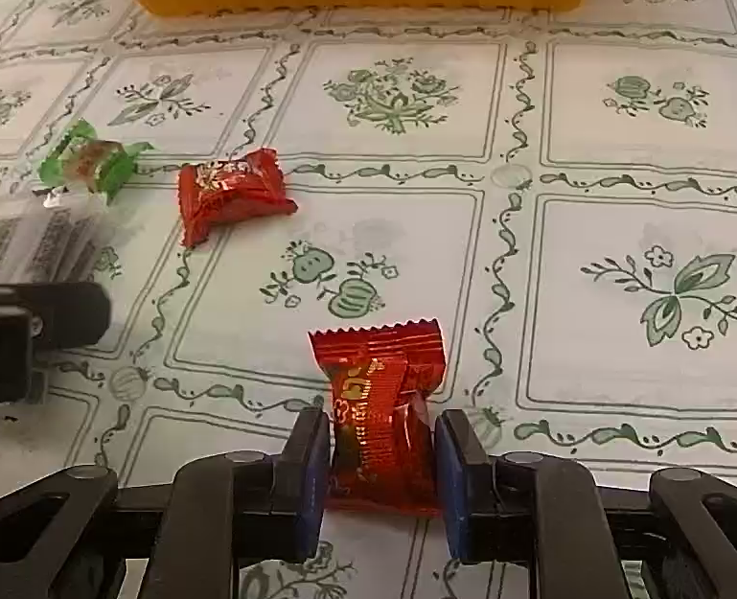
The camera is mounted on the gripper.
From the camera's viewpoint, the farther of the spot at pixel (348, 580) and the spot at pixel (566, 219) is the spot at pixel (566, 219).
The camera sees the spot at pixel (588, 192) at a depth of 21.8 centimetres.
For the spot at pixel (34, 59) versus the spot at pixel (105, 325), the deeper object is the spot at pixel (34, 59).
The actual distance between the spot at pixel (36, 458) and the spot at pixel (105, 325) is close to 4.6 centimetres.
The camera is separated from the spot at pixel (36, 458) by 19.3 centimetres.
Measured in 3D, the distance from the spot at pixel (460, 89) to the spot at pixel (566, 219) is 7.7 centimetres.
